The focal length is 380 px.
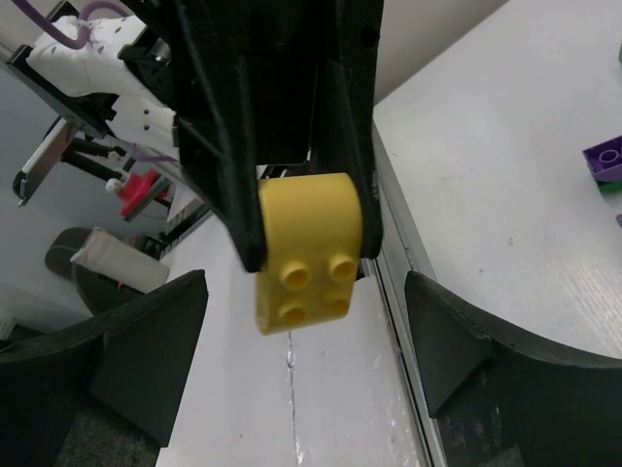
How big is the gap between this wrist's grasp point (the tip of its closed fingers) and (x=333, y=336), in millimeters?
328

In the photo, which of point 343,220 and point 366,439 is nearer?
point 343,220

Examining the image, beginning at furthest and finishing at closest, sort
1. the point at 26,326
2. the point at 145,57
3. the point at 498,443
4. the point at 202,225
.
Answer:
the point at 26,326 > the point at 202,225 > the point at 145,57 > the point at 498,443

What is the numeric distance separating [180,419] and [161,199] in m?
1.291

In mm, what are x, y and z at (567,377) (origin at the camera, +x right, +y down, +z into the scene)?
(33, 20, 50)

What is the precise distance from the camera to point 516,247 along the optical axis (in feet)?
1.212

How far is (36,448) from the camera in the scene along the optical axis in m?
0.065

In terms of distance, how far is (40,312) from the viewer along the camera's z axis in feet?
7.766

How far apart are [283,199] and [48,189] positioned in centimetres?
291.5

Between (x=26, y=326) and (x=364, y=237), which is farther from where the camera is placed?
(x=26, y=326)

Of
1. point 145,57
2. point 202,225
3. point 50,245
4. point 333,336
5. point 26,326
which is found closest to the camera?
point 145,57

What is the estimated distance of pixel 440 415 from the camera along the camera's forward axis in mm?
104

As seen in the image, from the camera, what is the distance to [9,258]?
2.316 metres

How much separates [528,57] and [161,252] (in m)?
0.951

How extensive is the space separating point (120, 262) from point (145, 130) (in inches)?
19.09

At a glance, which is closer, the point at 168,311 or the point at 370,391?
the point at 168,311

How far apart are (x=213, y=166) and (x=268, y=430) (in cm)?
40.3

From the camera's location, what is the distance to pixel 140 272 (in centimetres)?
85.7

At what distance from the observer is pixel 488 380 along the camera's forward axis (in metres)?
0.074

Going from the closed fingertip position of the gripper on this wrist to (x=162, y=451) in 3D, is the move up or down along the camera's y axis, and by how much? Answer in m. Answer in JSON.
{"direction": "down", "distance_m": 0.045}

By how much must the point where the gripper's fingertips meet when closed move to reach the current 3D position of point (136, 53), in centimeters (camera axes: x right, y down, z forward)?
(-13.1, -15.2, 13.4)

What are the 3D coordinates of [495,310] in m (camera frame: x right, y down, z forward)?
(0.162, 0.074, 0.351)

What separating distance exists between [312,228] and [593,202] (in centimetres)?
33.7

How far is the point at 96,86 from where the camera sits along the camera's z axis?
1.235ft

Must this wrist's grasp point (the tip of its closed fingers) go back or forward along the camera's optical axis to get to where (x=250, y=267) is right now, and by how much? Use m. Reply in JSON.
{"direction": "back", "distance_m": 0.031}

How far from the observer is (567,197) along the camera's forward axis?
0.360m

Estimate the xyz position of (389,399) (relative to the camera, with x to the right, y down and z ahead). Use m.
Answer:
(0.068, 0.164, 0.369)
